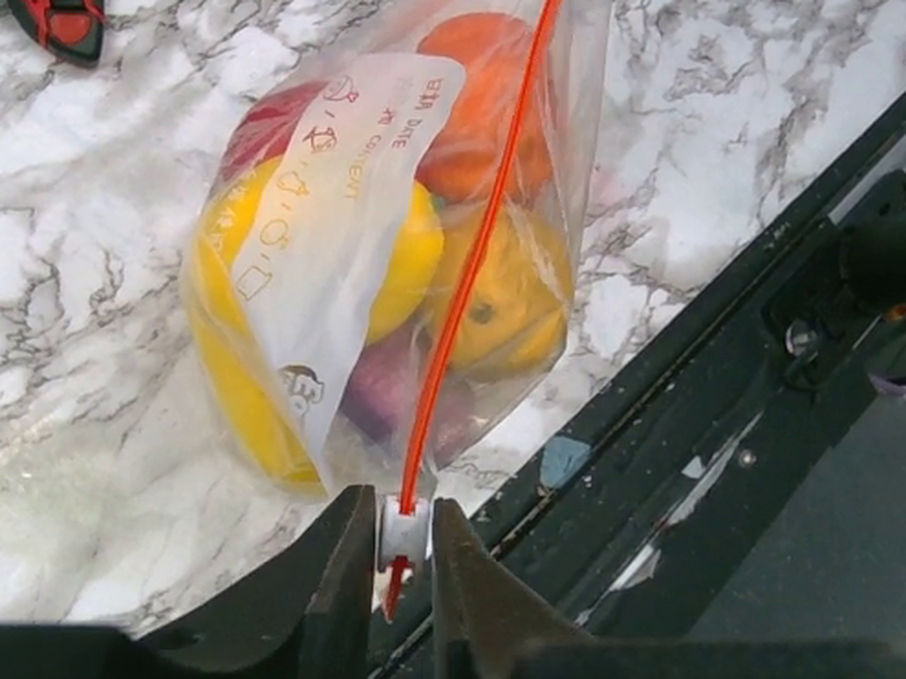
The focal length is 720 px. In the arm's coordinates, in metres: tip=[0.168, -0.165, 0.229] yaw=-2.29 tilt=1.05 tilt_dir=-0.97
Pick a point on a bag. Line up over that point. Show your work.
Bag: at (379, 269)
Where the gripper would land: (238, 514)
Offset right in the image ~ 0.005 m
Offset up in the image ~ 0.061 m
Image right, in the arm's axes = (cos(yaw), sin(yaw)) = (cos(-2.29), sin(-2.29)) = (-0.659, -0.752)
Image up, in the arm's axes = (-sin(yaw), cos(yaw)) = (0.752, -0.659)
Move = offset right * image right + offset up * image up = 0.005 * (-0.659, -0.752) + 0.061 * (0.752, -0.659) = (0.043, -0.044) m
Target = tip + move = (0.168, -0.165) + (0.043, -0.044) = (0.211, -0.209) m
Distance to move = sqrt(0.043**2 + (-0.044)**2) = 0.062 m
Lined up before moving (within 0.02 m)? 0.062 >= 0.02, so no
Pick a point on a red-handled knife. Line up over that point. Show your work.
Red-handled knife: at (59, 11)
Where the gripper would land: (238, 514)
Offset right in the image ~ -0.088 m
Offset up in the image ~ 0.222 m
Image right, in the arm's axes = (cos(yaw), sin(yaw)) = (cos(-2.29), sin(-2.29)) = (-0.659, -0.752)
Image up, in the arm's axes = (-sin(yaw), cos(yaw)) = (0.752, -0.659)
Move = offset right * image right + offset up * image up = -0.088 * (-0.659, -0.752) + 0.222 * (0.752, -0.659) = (0.225, -0.080) m
Target = tip + move = (0.168, -0.165) + (0.225, -0.080) = (0.393, -0.245) m
Distance to move = sqrt(0.225**2 + (-0.080)**2) = 0.239 m
Lined up before moving (within 0.02 m)? 0.239 >= 0.02, so no
